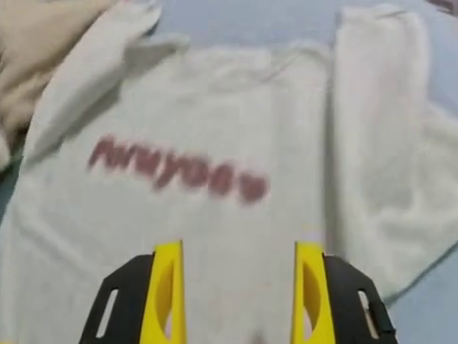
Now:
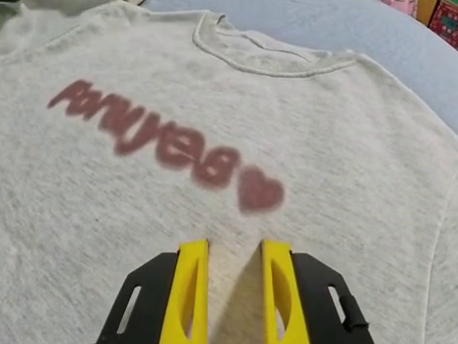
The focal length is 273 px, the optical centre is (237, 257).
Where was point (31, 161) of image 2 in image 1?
[97, 210]
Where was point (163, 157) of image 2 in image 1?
[185, 183]
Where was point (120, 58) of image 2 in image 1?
[125, 110]
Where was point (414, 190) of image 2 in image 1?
[361, 150]
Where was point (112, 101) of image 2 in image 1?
[137, 148]
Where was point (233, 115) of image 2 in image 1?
[224, 135]
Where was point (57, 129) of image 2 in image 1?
[106, 182]
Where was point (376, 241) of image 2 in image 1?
[336, 197]
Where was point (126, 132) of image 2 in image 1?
[156, 171]
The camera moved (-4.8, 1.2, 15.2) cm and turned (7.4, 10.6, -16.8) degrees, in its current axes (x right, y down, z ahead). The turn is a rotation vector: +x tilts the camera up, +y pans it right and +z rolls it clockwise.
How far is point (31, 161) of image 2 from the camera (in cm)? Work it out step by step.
Same point in image 1: (97, 210)
Lens distortion: too large to triangulate
Estimated depth ~ 29.9 cm
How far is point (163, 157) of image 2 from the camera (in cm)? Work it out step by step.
Same point in image 1: (185, 183)
Lens distortion: too large to triangulate
Estimated depth ~ 28.8 cm
